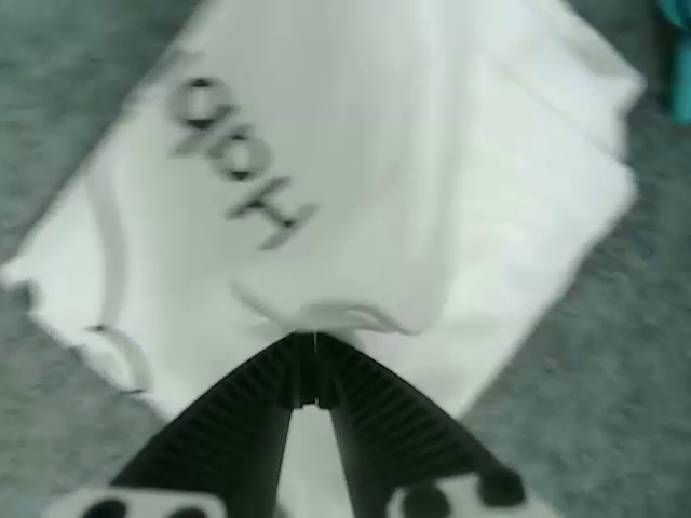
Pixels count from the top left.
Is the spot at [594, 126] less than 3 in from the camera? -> no
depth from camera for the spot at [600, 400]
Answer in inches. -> 6.8 in
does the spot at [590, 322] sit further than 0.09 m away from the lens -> yes
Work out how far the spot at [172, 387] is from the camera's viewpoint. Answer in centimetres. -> 16.7 cm
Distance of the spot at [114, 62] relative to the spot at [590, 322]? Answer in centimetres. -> 18.0 cm
